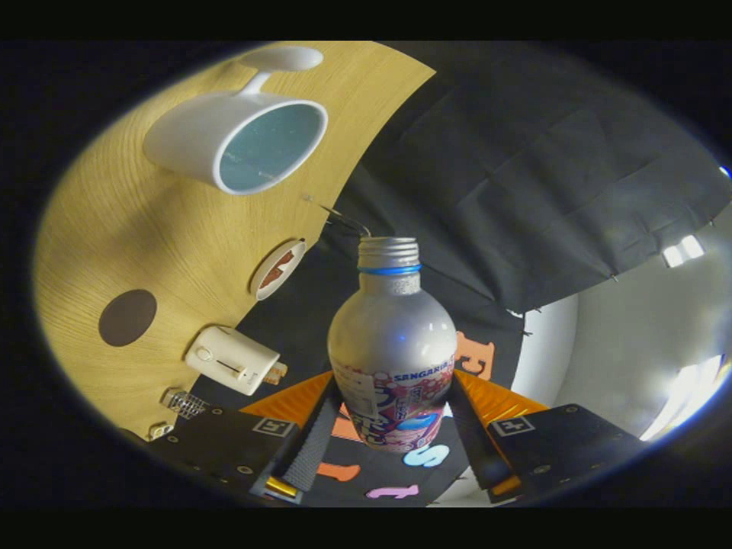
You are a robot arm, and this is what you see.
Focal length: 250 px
Q1. What's the z-distance of the bottle near (x=393, y=335) from the camera, in mm? Roughly is fine.
A1. 97 mm

Q2. What's the z-distance of the spot at (x=449, y=115) from the camera, in mm? Roughly is fine.
A2. 521 mm

Q3. What's the z-distance of the spot at (x=264, y=410) from the camera, in mm? Roughly is fine.
A3. 92 mm

Q4. What's the z-distance of the spot at (x=434, y=185) from the camera, in mm? Roughly is fine.
A4. 737 mm

